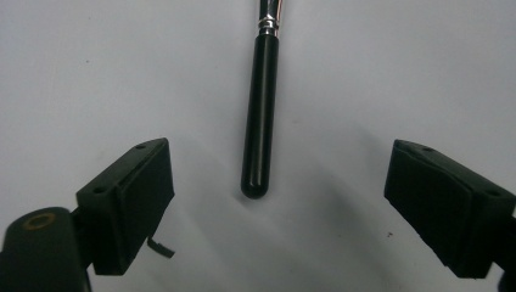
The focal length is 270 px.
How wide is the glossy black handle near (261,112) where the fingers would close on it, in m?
0.01 metres
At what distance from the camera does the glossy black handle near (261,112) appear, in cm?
11 centimetres
